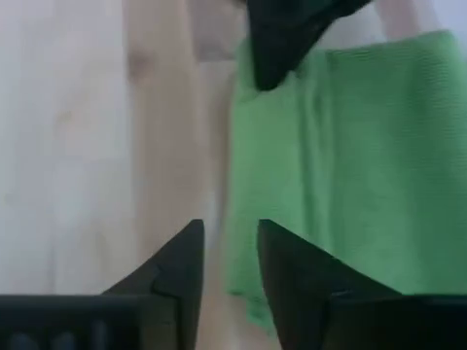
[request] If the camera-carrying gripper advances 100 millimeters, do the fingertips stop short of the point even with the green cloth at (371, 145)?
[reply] No
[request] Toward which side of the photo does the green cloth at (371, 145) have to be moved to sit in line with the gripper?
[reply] Left
